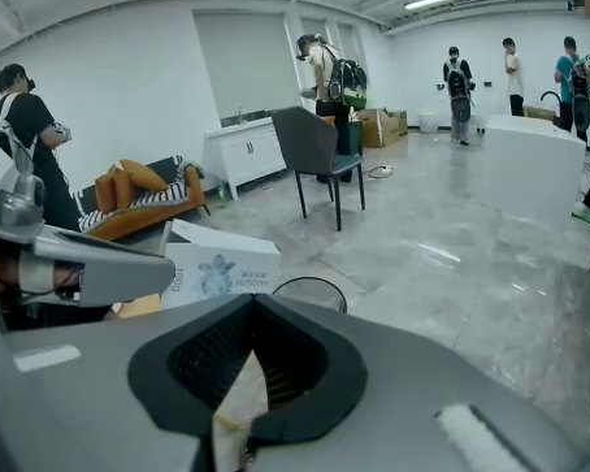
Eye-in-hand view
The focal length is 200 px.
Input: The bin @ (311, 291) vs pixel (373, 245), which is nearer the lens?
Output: The bin @ (311, 291)
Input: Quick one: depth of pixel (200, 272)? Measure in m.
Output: Around 0.158 m
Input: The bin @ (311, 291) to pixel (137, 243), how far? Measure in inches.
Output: Around 67.6 in
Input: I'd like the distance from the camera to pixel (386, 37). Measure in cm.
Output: Around 310.6 cm
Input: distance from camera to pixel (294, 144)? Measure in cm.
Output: Around 108.5 cm
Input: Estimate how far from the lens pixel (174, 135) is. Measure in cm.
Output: Around 178.6 cm
